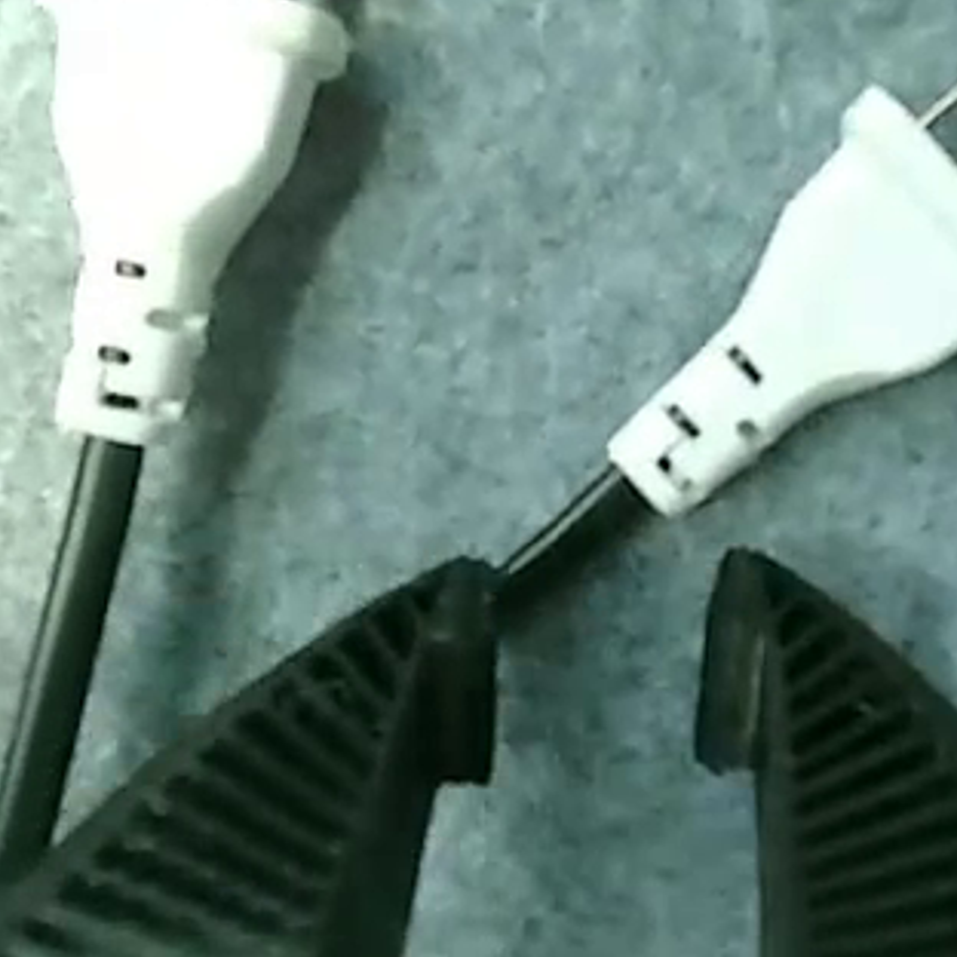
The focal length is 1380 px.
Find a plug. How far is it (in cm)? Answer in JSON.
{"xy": [185, 78], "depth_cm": 12.3}
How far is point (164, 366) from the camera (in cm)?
12.5
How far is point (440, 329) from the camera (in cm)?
13.3
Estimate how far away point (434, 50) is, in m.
0.132
